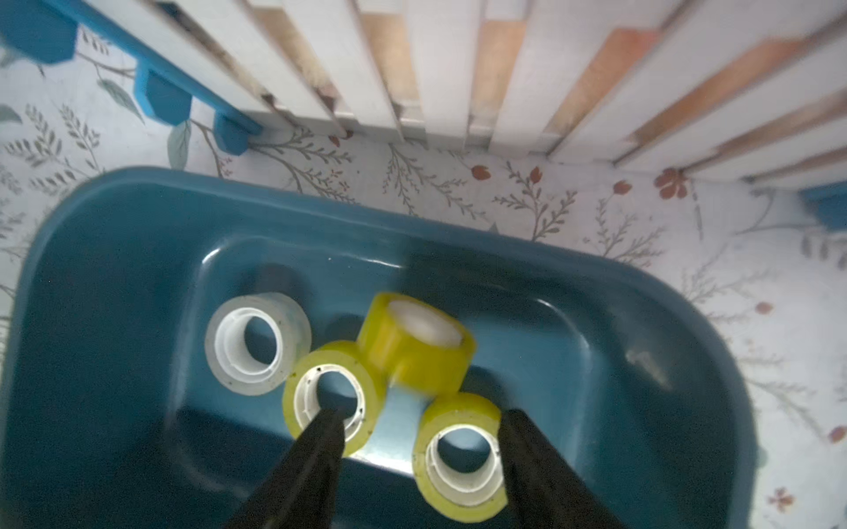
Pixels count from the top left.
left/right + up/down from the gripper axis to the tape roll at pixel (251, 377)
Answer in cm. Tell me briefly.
It's 8.5 centimeters to the left and 2.7 centimeters down.

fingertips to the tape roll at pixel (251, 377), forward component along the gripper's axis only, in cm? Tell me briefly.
Approx. 4.4 centimeters.

